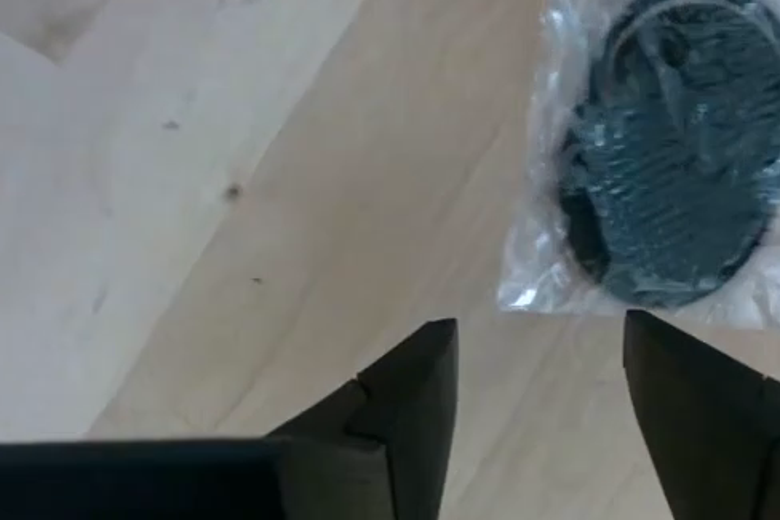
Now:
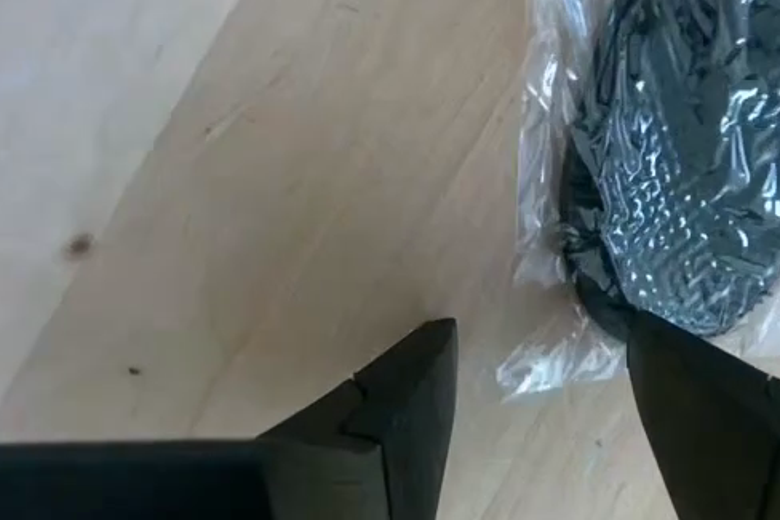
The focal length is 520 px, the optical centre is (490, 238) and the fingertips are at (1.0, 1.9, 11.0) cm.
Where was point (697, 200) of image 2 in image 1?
[671, 179]
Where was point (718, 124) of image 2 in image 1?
[689, 124]
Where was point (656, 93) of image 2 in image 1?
[638, 98]
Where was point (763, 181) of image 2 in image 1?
[727, 172]
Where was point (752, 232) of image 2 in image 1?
[718, 212]
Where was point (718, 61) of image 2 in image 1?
[689, 76]
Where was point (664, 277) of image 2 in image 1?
[640, 236]
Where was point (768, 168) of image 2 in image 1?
[732, 162]
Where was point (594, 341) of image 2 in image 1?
[592, 288]
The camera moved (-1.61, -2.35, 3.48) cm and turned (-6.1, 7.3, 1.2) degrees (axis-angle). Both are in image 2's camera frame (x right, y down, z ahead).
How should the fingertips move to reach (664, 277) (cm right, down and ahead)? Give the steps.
Same point in image 1: (640, 236)
Lens distortion: small
With the camera's turn undone = (640, 236) rotated by (6.1, -7.3, -1.2) degrees = (570, 179)
Disparity in y = 179 - 277 = -98 px
Pixels from centre = 179 - 238 = -59 px
Depth = (focal length * move down - pixels from centre * move ahead) / disparity = (520 * (-2.35) - (-59) * 3.48) / (-98) = (-1222 - (-205.32)) / (-98) = -1016.68 / (-98) = 10.4 cm
Right of the camera = (x - centre x) * depth / focal length = (664 - 490) * 10.4 / 520 = 3.5 cm
Down from the camera = (y - centre y) * depth / focal length = (277 - 238) * 10.4 / 520 = 0.8 cm
Offset = (right, down, depth) - fingertips = (3.5, 0.8, 10.4) - (1.0, 1.9, 11.0) = (2.5, -1.1, -0.6) cm
If I closed now, would that point be between the fingertips? maybe
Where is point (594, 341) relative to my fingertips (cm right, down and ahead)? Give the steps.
Same point in image 1: (592, 288)
Lens distortion: small
With the camera's turn undone = (592, 288) rotated by (6.1, -7.3, -1.2) degrees = (525, 231)
Disparity in y = 231 - 341 = -110 px
Pixels from centre = 231 - 238 = -7 px
Depth = (focal length * move down - pixels from centre * move ahead) / disparity = (520 * (-2.35) - (-7) * 3.48) / (-110) = (-1222 - (-24.36)) / (-110) = -1197.64 / (-110) = 10.9 cm
Right of the camera = (x - centre x) * depth / focal length = (594 - 490) * 10.9 / 520 = 2.2 cm
Down from the camera = (y - centre y) * depth / focal length = (341 - 238) * 10.9 / 520 = 2.2 cm
Offset = (right, down, depth) - fingertips = (2.2, 2.2, 10.9) - (1.0, 1.9, 11.0) = (1.2, 0.3, -0.1) cm
If I closed now, would that point be between the fingertips? yes
